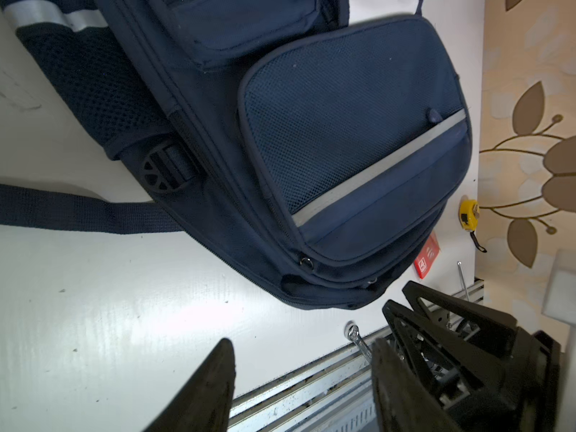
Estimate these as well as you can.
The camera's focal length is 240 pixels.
Question: What three-part shift, in the hand's frame, reaches the bag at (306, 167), in centimeters?
Answer: Right: 0.3 cm / up: 3.9 cm / forward: 11.0 cm.

Question: What three-part shift, in the hand's frame, reaches the navy fabric at (104, 213), in centimeters?
Answer: Left: 15.2 cm / up: 0.6 cm / forward: 10.7 cm.

